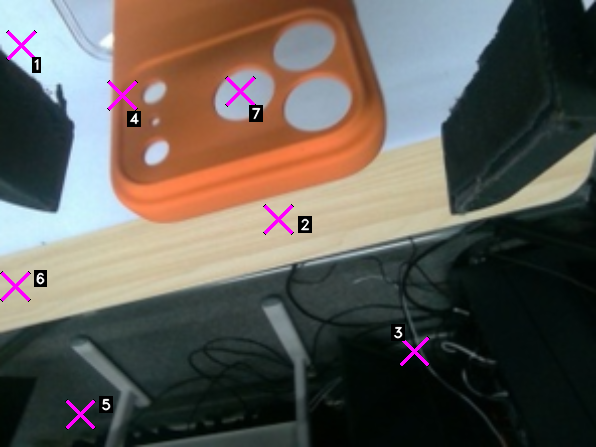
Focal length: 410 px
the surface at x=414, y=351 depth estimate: 1.525 metres
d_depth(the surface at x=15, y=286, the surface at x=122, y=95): 0.236 metres
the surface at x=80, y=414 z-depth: 1.799 metres
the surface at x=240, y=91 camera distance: 0.229 metres
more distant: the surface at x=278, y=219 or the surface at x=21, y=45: The surface at x=278, y=219
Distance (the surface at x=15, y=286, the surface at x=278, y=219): 0.242 metres
